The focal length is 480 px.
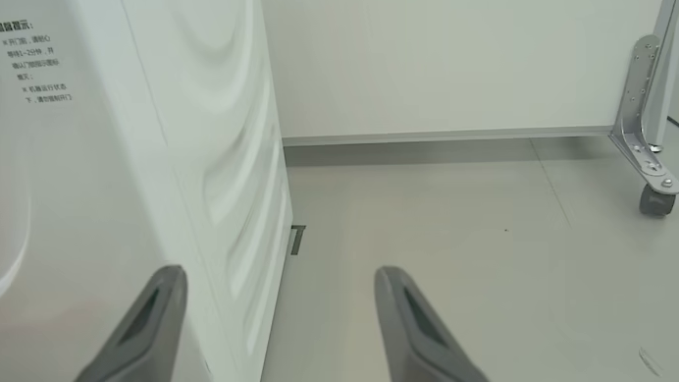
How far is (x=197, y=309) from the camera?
1.181 feet

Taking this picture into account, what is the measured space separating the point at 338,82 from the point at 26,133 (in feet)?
2.19

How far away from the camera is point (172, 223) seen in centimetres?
31.8

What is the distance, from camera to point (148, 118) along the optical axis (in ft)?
0.96

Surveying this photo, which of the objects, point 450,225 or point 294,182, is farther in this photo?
point 294,182

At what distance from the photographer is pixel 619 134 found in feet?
2.99

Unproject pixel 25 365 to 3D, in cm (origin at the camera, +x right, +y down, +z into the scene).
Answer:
(-28.6, 15.9, 38.7)

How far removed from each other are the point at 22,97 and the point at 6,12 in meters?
0.04

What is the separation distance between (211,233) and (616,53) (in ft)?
2.46

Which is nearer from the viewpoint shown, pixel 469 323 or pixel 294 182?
pixel 469 323

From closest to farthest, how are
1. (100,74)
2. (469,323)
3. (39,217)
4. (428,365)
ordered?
(428,365), (100,74), (39,217), (469,323)

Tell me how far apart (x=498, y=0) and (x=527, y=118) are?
214 millimetres

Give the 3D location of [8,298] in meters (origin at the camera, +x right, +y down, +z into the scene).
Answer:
(-0.258, 0.083, 0.335)

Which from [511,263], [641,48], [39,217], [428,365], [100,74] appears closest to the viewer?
[428,365]

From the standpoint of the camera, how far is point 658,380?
1.872 feet

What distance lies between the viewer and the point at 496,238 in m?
0.79

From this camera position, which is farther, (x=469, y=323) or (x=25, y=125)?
(x=469, y=323)

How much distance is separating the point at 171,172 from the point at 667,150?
964mm

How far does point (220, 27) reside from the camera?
436mm

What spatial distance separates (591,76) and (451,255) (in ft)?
1.27

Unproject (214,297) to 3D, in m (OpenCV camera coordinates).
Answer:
(-0.107, 0.091, 0.398)

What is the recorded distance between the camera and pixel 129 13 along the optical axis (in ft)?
0.89

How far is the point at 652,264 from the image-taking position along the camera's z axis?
28.63 inches
